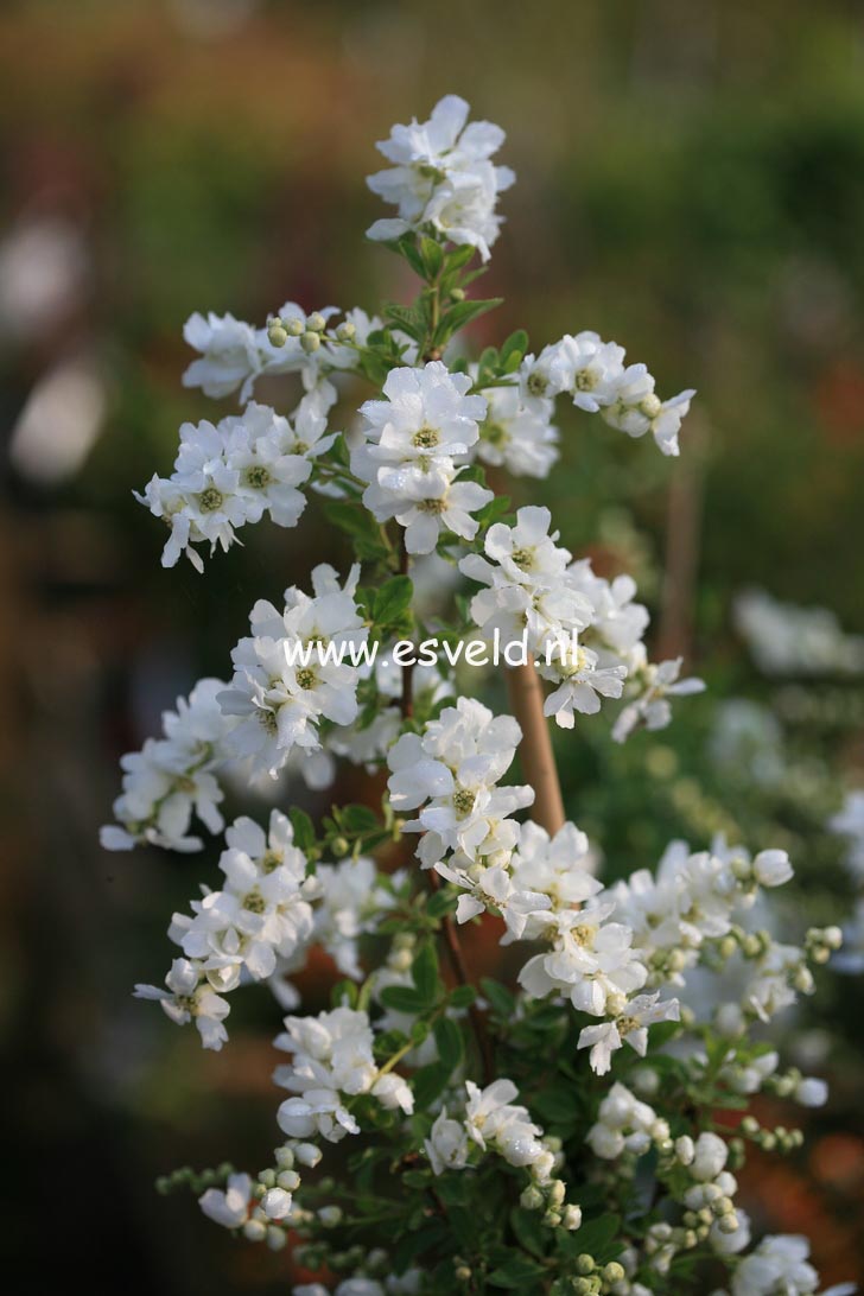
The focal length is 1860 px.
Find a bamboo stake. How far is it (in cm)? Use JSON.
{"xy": [537, 747], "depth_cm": 63.4}
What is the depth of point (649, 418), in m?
0.58
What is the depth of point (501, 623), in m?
0.55
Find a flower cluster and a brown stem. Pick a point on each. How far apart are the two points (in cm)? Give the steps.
Flower cluster: at (266, 925), depth ≈ 56.8 cm
Brown stem: at (434, 877), depth ≈ 61.8 cm
Offset across the image ≈ 5.2 cm
Depth offset = 61.8 - 56.8 = 5.0 cm
Distance = sqrt(offset across the image^2 + depth offset^2) = sqrt(5.2^2 + 5.0^2) = 7.2 cm
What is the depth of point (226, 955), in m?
0.56
